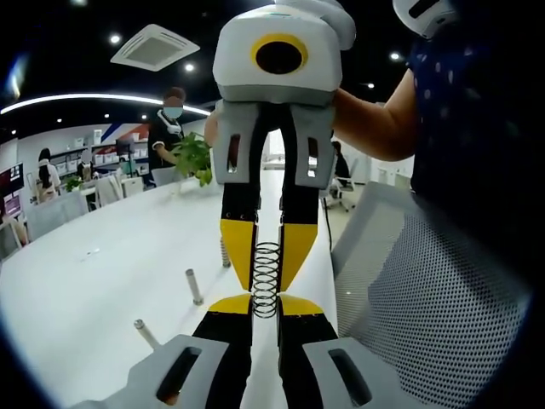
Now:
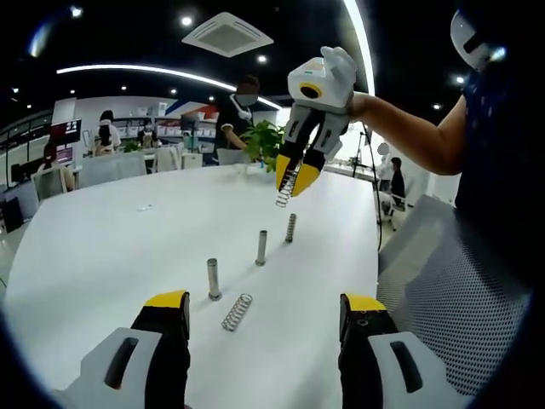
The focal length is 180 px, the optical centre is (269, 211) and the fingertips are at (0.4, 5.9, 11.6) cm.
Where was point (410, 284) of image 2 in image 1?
[373, 286]
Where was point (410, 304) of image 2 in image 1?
[376, 310]
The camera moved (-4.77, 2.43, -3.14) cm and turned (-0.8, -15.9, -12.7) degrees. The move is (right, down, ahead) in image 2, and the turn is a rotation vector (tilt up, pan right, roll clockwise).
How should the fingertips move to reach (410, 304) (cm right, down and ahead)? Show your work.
In image 1: (376, 310)
Lens distortion: significant, but it mostly cancels in the depth
Corrected for the turn = (376, 310) rotated by (0.8, 15.9, 12.7) degrees = (424, 360)
Disparity in y = 360 - 304 = 56 px
Pixels from centre = 360 - 211 = 149 px
Depth = (focal length * move down - pixels from centre * move ahead) / disparity = (180 * 2.43 - 149 * (-3.14)) / 56 = (437.4 - (-467.86)) / 56 = 905.26 / 56 = 16.2 cm
Right of the camera ~ 19.2 cm
Down from the camera ~ 12.6 cm
From the fingertips = (right, down, depth) - fingertips = (19.2, 12.6, 16.2) - (0.4, 5.9, 11.6) = (18.8, 6.7, 4.6) cm
Is that point where the fingertips would close? no
